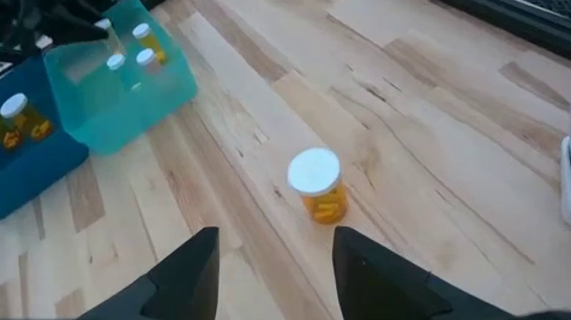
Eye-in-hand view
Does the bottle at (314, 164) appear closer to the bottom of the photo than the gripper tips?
No.
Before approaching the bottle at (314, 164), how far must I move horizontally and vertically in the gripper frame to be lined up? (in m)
It's 0.056 m right and 0.050 m down in the gripper's frame.
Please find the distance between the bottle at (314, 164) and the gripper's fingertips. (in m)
Looks like 0.236 m.
